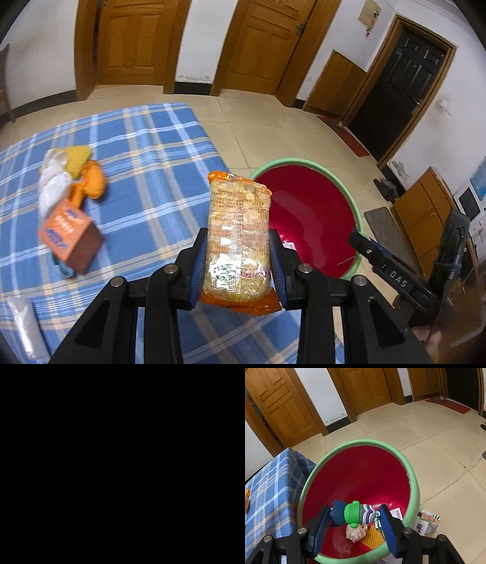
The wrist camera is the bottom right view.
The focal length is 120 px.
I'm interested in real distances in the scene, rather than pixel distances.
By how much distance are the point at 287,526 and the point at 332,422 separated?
5.548 feet

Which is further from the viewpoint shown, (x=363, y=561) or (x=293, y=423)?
(x=293, y=423)

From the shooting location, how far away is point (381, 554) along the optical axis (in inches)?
4.59

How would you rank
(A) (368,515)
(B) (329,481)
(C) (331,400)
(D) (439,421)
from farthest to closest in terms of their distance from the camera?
(C) (331,400) > (D) (439,421) > (B) (329,481) > (A) (368,515)

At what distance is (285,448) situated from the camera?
6.076 ft

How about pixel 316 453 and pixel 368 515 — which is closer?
pixel 368 515

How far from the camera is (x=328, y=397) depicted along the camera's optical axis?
4.561 ft

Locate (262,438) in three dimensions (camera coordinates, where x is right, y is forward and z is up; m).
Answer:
(-1.504, 1.311, 0.463)

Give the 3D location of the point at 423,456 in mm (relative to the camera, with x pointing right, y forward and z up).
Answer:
(474, 923, 88)

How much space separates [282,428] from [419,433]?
1.99 metres

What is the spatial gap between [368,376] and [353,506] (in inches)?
81.44

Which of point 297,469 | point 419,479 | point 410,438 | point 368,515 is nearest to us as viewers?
point 368,515

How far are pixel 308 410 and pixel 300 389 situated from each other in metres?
0.40

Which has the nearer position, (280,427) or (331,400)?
(331,400)

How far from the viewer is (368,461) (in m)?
0.29

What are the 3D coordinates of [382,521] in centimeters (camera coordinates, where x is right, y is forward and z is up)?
(1.6, 10.1, -4.9)

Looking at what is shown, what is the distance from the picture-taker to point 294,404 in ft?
4.75

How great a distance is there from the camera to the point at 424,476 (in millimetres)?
785

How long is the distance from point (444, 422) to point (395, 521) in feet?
5.08

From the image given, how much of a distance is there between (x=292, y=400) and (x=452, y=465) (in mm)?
2056

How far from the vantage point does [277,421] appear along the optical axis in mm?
1527

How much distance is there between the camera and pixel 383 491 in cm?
38.6

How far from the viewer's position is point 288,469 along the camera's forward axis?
282 mm
